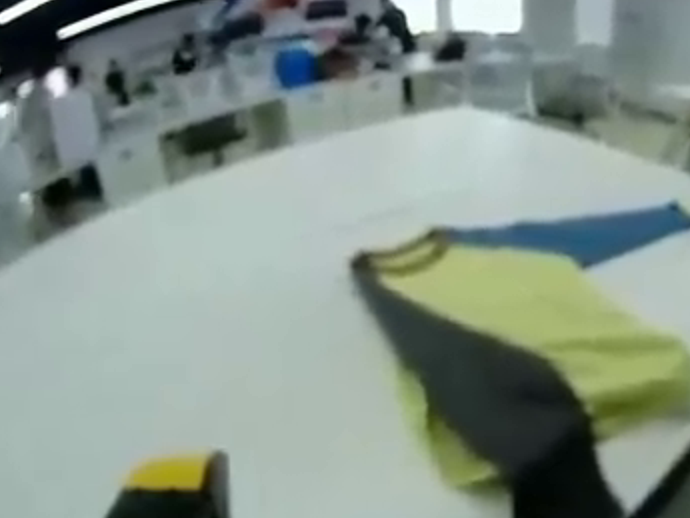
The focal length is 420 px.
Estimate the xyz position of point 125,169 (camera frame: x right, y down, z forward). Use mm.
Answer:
(-1283, -500, 2152)

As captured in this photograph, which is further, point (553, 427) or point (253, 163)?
point (253, 163)

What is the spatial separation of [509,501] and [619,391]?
0.135 m

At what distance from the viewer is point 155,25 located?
5.569 metres

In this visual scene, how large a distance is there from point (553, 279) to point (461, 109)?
105.0 centimetres

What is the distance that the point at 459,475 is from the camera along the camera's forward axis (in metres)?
0.296

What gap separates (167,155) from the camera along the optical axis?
97.14 inches

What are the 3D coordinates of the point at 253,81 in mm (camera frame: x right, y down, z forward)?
(-616, -1063, 2415)

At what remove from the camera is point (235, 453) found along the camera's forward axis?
36.3cm

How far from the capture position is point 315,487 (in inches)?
12.57

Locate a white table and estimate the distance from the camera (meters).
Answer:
(175,351), 0.509 meters

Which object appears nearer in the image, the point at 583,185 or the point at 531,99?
the point at 583,185

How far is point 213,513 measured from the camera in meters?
0.084

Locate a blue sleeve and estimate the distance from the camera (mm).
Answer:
[595,233], 565 mm

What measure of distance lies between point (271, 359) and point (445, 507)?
25.5cm

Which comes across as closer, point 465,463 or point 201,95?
point 465,463

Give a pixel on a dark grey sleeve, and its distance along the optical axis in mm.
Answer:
(505, 421), 300 mm

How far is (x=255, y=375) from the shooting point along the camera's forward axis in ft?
1.474

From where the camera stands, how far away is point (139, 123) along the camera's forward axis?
8.368 feet

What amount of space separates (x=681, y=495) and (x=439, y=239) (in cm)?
46.6
